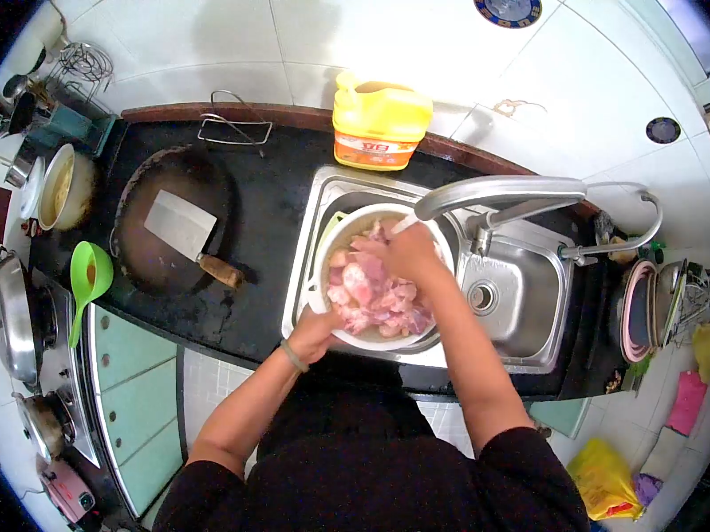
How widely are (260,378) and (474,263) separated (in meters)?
0.632

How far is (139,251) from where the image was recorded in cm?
47.5

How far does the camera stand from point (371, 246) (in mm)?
436

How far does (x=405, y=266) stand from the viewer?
0.378 meters

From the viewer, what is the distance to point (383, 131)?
14.81 inches

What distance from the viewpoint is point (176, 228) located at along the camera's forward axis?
0.472 m

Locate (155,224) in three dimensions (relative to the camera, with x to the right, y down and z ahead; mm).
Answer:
(-436, -89, 470)

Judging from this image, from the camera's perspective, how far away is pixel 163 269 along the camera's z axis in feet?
1.590

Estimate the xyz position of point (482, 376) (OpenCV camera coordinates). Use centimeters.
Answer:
(15.5, 13.7, 28.8)

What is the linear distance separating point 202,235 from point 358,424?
0.542 m

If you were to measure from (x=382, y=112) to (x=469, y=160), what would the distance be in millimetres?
274

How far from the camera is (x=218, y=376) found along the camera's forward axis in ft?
3.975

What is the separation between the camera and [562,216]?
0.547 meters

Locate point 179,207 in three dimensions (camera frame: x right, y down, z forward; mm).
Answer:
(-367, -122, 471)

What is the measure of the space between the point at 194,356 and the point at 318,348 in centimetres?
119.1

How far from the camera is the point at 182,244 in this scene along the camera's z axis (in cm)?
47.3

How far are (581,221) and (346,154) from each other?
0.630 meters
